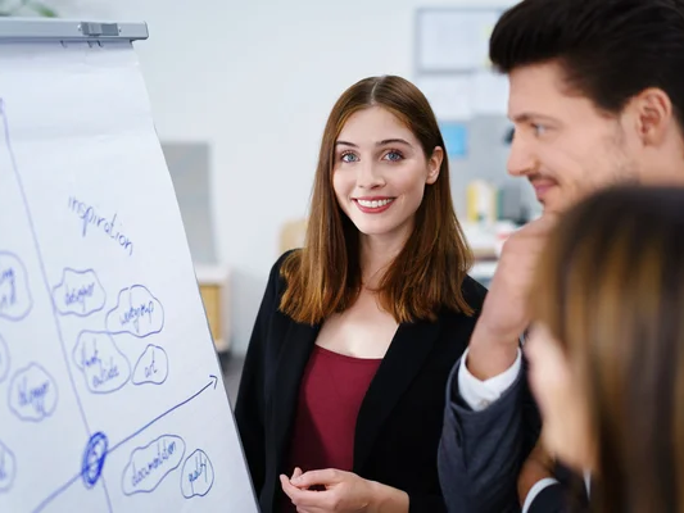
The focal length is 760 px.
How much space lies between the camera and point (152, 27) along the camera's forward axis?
427cm

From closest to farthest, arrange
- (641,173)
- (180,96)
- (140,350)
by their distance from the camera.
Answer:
(641,173), (140,350), (180,96)

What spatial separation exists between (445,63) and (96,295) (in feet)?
11.6

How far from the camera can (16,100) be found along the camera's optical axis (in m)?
0.98

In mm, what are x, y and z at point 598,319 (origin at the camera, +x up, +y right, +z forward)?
(-53, 213, 630)

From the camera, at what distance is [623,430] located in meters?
0.63

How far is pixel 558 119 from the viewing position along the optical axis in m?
0.97

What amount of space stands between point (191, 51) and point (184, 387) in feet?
11.3

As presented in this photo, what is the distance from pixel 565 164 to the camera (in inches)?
38.4

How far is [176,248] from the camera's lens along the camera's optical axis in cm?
121

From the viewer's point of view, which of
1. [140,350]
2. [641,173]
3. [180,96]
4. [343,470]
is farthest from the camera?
[180,96]

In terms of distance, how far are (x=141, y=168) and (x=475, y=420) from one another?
62cm

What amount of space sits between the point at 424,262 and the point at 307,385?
13.5 inches

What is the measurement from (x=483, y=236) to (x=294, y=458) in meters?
2.70

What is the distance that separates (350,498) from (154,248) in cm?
54

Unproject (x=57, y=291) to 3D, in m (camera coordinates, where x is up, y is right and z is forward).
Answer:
(-0.05, -0.37, 0.98)

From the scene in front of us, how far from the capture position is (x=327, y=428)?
147 centimetres

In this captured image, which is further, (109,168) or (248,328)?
(248,328)

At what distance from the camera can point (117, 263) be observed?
3.59ft

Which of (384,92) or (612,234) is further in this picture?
(384,92)

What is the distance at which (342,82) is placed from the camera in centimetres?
432

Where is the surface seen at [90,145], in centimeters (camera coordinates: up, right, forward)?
(16, -36, 109)

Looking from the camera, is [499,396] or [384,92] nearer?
[499,396]
